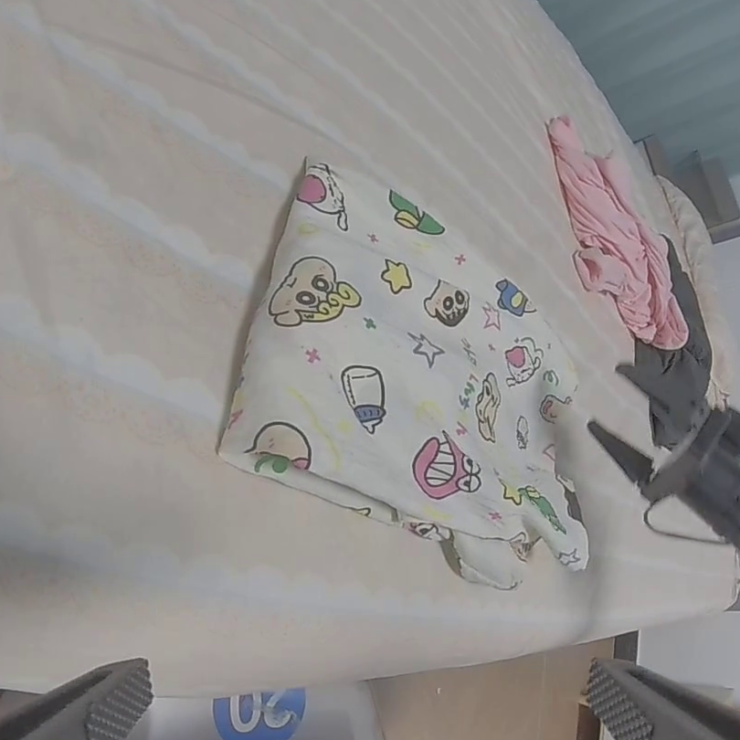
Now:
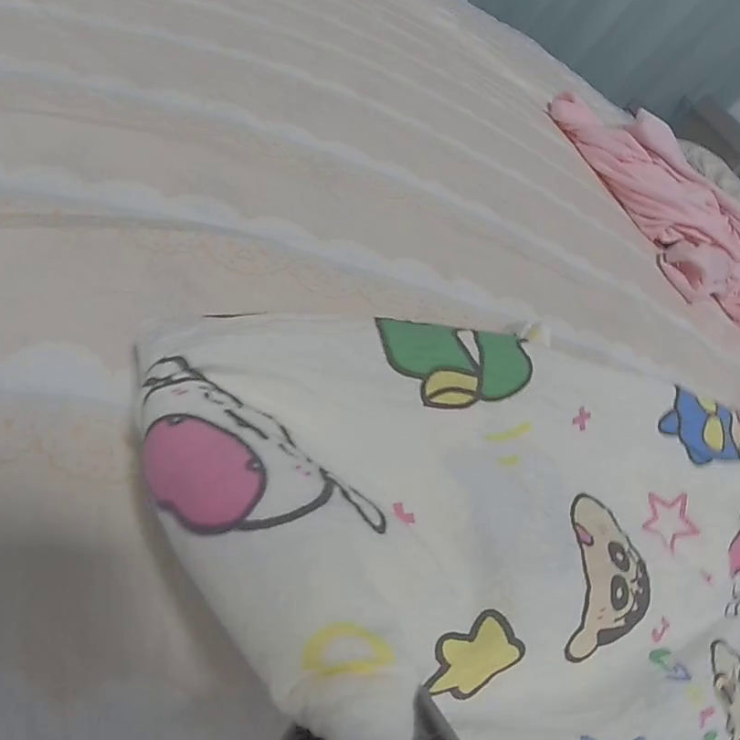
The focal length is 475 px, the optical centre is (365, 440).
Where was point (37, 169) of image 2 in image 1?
[264, 77]
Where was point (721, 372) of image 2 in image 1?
[585, 336]
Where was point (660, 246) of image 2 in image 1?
[582, 245]
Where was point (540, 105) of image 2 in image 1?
[544, 119]
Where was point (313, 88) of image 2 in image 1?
[394, 71]
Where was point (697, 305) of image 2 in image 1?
[592, 294]
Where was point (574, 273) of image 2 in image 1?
[501, 232]
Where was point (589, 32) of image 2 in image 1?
[635, 65]
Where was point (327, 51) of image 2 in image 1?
[409, 43]
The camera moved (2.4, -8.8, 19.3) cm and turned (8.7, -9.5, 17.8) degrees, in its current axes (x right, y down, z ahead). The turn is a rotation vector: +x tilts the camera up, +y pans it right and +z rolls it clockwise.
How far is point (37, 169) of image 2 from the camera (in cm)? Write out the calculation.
In image 1: (264, 77)
Lens distortion: too large to triangulate
Depth by eye ≈ 12.7 cm
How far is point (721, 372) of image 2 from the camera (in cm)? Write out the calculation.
In image 1: (585, 336)
Lens distortion: too large to triangulate
Depth by eye ≈ 35.6 cm
